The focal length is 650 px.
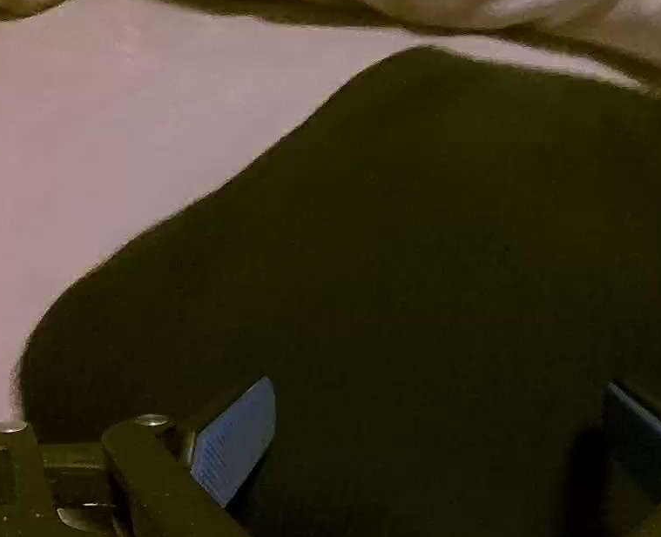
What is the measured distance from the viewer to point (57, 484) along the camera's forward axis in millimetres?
94

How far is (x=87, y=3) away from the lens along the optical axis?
1.659 feet

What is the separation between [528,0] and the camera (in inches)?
15.83

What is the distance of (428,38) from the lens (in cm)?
43.8

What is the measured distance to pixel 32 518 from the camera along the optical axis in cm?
7.2

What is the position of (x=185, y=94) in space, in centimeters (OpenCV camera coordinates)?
(-9.1, -10.4, 38.4)

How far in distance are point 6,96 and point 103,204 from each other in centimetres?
16.2

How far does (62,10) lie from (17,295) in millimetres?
344

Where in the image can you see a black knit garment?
[564,246]

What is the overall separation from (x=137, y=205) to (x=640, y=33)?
34.2 cm

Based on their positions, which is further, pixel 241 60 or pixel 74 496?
pixel 241 60

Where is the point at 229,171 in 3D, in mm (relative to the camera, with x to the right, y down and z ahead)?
(-51, -48, 322)

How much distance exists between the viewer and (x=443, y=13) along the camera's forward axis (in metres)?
0.434

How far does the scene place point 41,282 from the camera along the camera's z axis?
0.876ft

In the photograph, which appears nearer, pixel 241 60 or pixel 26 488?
pixel 26 488

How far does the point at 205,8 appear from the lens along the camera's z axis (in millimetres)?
486

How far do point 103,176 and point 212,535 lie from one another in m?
0.281
